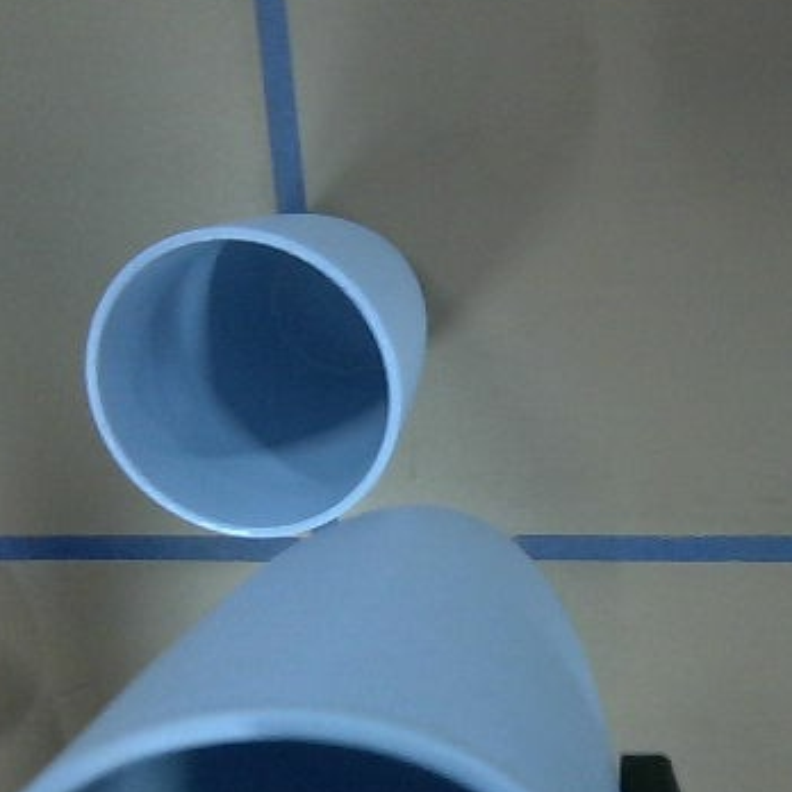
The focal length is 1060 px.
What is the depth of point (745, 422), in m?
0.35
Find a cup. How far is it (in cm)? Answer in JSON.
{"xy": [256, 347], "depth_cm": 33.7}
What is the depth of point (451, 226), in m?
0.34
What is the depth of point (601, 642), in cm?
38.3
